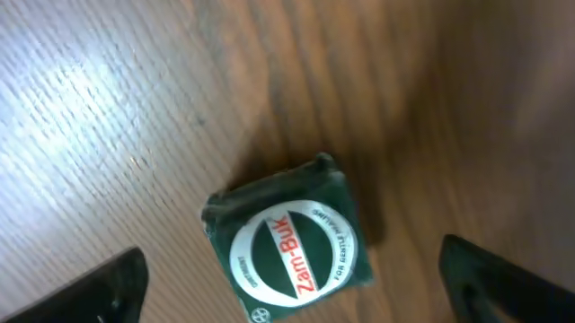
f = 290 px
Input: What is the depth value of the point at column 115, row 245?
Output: about 14.2 cm
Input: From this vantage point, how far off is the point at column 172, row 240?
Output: about 14.5 cm
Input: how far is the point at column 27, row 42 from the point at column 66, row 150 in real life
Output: about 4.3 cm
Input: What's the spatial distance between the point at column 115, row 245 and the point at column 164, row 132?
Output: about 6.4 cm
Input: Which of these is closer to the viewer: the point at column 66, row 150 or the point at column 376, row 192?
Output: the point at column 66, row 150
